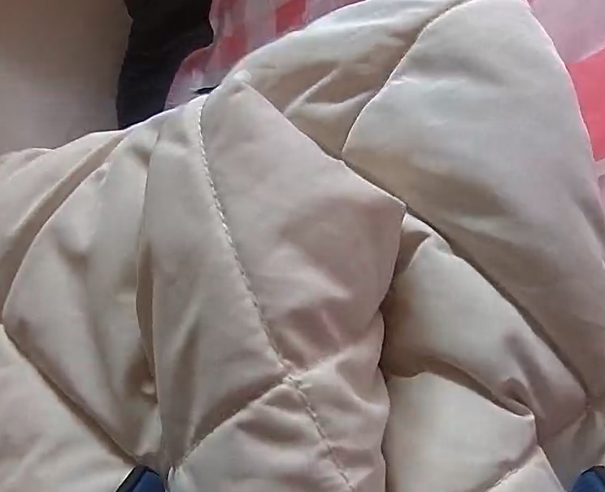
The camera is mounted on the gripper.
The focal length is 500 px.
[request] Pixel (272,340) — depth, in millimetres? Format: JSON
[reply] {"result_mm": 92}
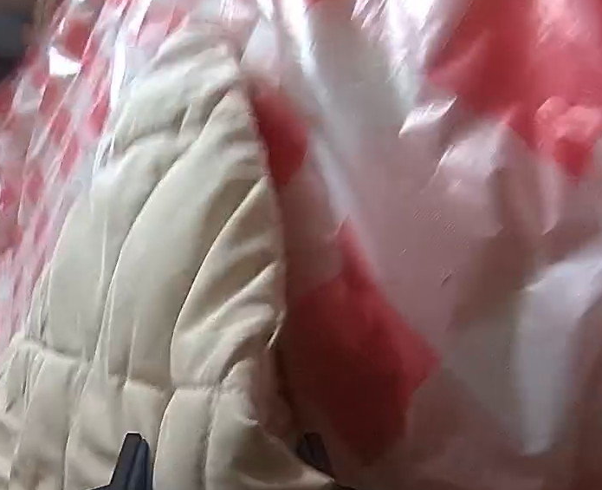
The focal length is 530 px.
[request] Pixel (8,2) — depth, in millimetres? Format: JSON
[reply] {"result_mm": 1010}
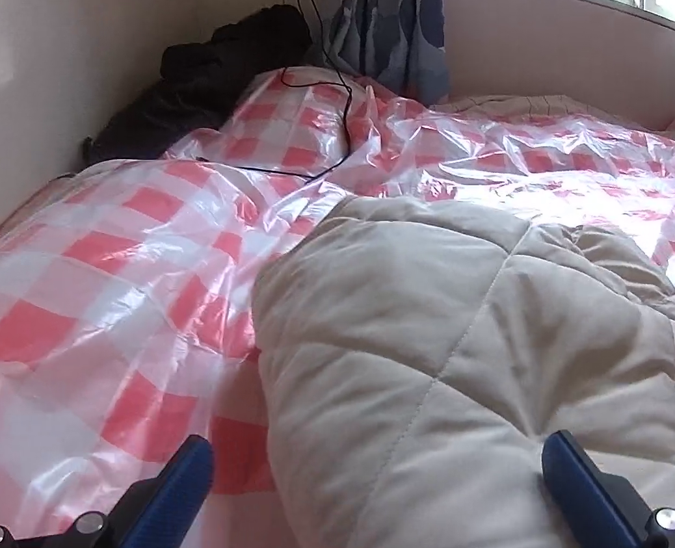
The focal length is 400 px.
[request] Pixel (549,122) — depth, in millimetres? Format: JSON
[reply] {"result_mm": 819}
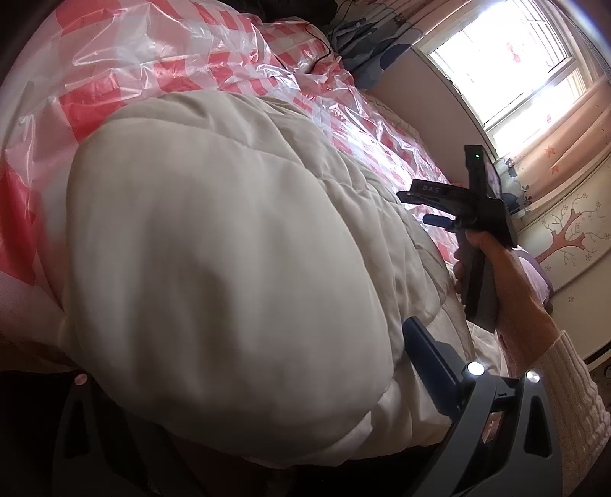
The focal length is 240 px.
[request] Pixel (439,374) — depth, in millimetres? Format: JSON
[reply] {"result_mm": 70}
